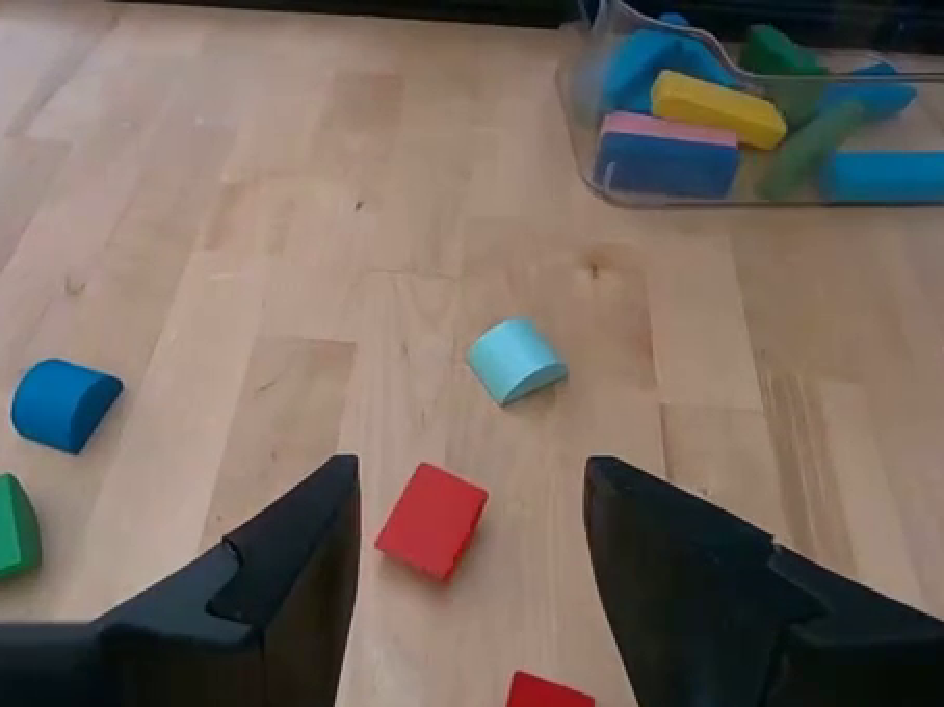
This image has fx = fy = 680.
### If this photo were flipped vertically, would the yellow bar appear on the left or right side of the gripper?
right

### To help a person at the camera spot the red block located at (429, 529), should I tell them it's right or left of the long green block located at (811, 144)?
left

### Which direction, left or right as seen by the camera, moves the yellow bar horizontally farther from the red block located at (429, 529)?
right

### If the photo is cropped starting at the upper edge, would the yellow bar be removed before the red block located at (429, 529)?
yes

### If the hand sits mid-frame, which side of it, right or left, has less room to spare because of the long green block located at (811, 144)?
right

